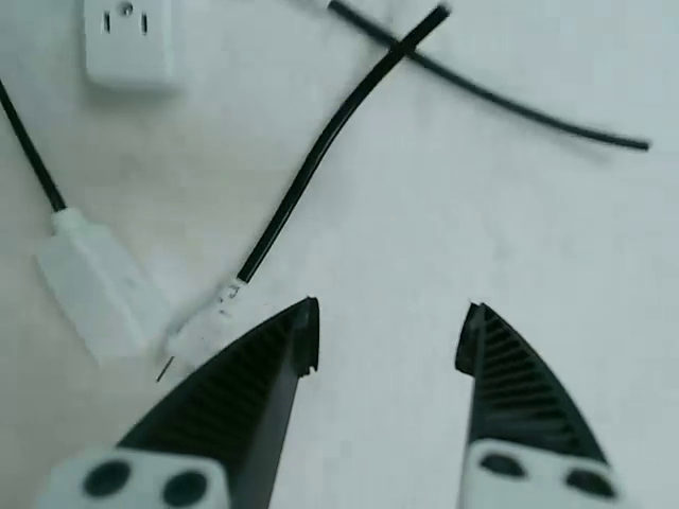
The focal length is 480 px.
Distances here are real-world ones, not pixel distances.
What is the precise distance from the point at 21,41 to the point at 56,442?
0.159 meters

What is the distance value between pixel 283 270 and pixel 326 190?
36mm

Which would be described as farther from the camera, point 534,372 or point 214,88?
point 214,88

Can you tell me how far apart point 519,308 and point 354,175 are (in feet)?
0.281

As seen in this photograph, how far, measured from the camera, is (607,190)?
0.187m

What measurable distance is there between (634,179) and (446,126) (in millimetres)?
77

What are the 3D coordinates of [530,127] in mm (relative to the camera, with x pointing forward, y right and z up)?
(183, 74, 45)

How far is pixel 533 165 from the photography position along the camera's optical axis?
18.5 centimetres

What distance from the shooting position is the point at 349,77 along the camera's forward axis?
17.7 cm

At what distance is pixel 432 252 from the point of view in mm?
190

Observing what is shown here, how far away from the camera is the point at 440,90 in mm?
179

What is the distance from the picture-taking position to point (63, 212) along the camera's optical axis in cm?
18.3

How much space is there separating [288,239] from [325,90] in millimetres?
57

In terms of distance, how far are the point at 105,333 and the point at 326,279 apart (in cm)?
9.1

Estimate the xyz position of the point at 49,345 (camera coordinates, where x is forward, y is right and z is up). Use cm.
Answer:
(19.4, -11.4, -3.9)

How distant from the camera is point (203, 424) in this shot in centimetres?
8.7

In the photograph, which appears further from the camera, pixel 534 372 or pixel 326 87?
pixel 326 87

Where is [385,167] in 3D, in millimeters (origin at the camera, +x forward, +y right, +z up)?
(184, 20, 30)

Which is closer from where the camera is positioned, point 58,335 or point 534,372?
point 534,372

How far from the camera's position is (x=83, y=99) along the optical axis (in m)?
0.175

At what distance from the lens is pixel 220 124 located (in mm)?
178
